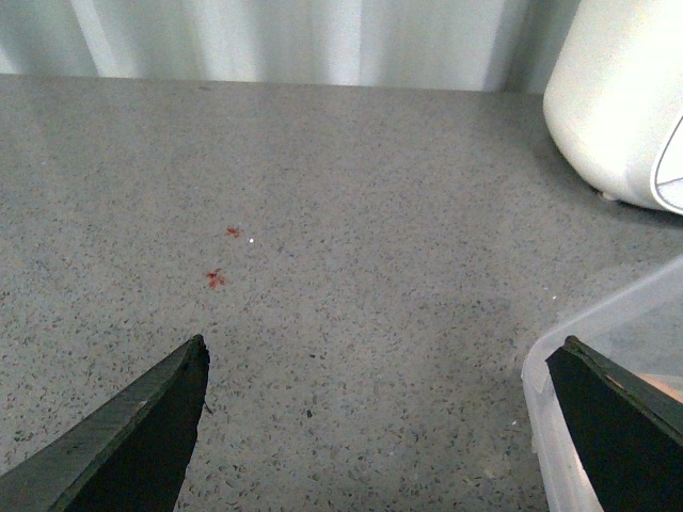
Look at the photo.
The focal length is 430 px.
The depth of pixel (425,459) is 7 in.
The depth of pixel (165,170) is 15 in.
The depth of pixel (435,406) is 8 in.
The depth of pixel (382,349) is 9 in.
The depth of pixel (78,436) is 3 in.
